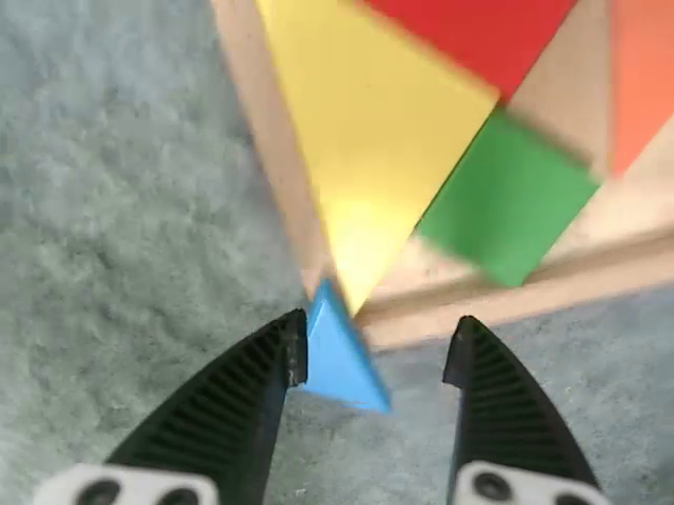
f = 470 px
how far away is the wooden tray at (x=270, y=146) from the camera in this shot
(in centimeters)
12.3 centimeters
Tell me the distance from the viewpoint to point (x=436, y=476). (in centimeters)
18.5 centimeters
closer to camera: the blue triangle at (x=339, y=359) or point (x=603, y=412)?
the blue triangle at (x=339, y=359)
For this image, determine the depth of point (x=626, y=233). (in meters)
0.138 meters
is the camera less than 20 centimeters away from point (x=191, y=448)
yep
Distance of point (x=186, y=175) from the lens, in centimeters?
13.3 centimeters
